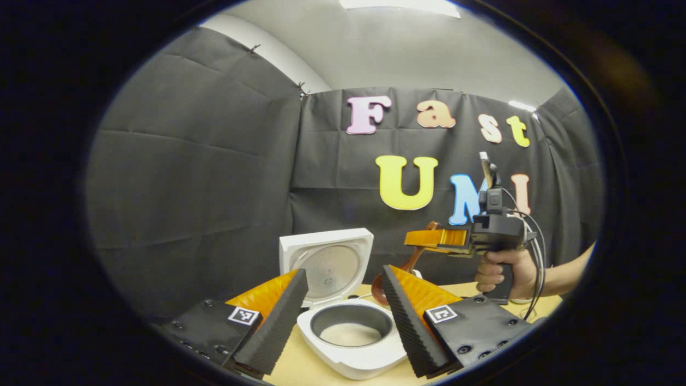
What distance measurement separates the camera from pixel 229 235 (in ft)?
2.085

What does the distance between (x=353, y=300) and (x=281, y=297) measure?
1.614 feet

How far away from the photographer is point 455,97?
869 millimetres

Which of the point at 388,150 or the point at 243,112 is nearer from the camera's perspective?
the point at 243,112

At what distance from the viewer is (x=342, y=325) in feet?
1.344

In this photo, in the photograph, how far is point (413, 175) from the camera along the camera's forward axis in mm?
941

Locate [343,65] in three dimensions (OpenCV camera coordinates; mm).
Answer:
(9, -2044, 1823)

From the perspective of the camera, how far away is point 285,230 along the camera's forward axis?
0.988 metres

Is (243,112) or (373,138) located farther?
(373,138)

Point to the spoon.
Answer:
(380,289)

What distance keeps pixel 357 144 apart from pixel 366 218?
50.9 cm

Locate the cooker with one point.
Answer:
(349, 333)

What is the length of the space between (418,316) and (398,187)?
92.7 cm

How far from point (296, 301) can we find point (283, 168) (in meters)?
0.989

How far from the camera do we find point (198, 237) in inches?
19.17

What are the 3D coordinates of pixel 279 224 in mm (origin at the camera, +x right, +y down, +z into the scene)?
(-370, 206, 947)

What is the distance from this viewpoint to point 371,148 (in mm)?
1009

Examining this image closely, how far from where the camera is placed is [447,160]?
0.886 meters

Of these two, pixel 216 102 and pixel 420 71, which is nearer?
pixel 216 102
